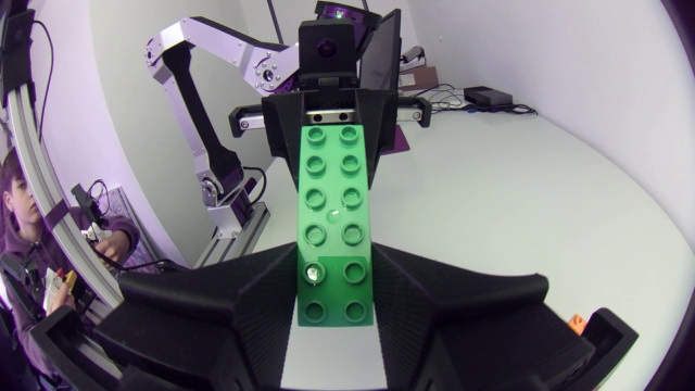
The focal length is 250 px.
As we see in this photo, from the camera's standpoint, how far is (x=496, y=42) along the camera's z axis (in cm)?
80.1

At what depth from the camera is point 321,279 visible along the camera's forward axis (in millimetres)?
100

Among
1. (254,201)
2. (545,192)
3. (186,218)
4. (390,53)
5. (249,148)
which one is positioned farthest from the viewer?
(249,148)

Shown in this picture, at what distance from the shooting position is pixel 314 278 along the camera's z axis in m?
0.102

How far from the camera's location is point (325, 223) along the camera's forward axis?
110mm

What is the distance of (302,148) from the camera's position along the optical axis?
0.127 m

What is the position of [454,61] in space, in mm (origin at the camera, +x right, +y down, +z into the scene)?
(791, -828, 1406)

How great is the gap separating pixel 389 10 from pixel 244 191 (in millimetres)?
2557

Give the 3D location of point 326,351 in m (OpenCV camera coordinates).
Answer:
(-0.014, 0.193, 0.236)

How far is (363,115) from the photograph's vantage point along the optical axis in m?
0.164

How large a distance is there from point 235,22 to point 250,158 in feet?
4.738

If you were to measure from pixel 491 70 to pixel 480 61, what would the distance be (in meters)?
0.124

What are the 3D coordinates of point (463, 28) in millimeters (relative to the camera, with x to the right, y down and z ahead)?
(715, -883, 1082)

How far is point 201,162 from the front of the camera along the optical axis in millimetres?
378

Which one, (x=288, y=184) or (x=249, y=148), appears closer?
(x=288, y=184)

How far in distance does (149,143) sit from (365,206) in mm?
1443

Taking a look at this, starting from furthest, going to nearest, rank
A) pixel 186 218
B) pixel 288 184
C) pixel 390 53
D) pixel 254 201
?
pixel 186 218, pixel 390 53, pixel 288 184, pixel 254 201

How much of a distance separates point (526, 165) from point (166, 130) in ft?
5.422

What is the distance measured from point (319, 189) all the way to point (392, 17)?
870mm

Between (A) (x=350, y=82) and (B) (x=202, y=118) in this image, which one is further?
(B) (x=202, y=118)

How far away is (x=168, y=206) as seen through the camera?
1.177m

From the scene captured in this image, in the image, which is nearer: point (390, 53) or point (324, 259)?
point (324, 259)

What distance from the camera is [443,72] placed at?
5.657 ft
